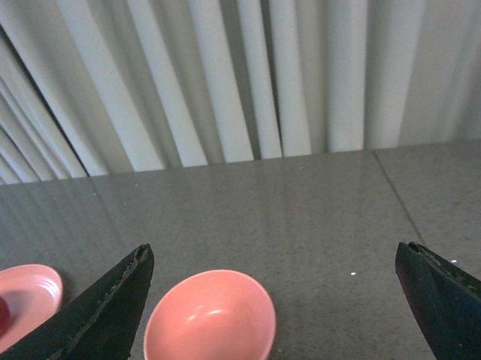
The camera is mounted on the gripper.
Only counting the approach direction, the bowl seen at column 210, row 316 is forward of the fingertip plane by 160 millimetres.
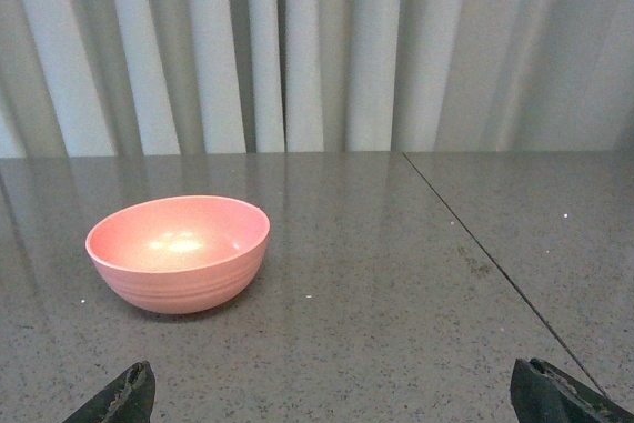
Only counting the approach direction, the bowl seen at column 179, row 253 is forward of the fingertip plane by 271 millimetres.
